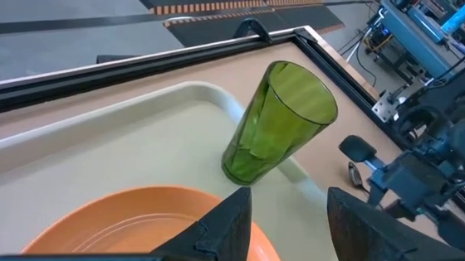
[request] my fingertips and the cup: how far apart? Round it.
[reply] approx 0.16 m
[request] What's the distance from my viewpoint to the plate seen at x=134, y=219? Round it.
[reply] 0.27 m, roughly.
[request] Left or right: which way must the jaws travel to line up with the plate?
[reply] Easy: left.
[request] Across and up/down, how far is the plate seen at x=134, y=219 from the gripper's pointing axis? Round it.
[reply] Move 0.14 m to the left and 0.10 m down.
